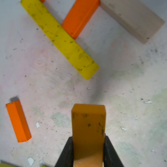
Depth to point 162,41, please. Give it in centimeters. 12.9 centimeters
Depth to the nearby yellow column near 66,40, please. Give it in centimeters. 15.9 centimeters
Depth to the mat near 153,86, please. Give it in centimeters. 13.8 centimeters
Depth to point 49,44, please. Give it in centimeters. 18.7 centimeters
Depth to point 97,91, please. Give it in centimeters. 16.7 centimeters
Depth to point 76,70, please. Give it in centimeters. 17.5 centimeters
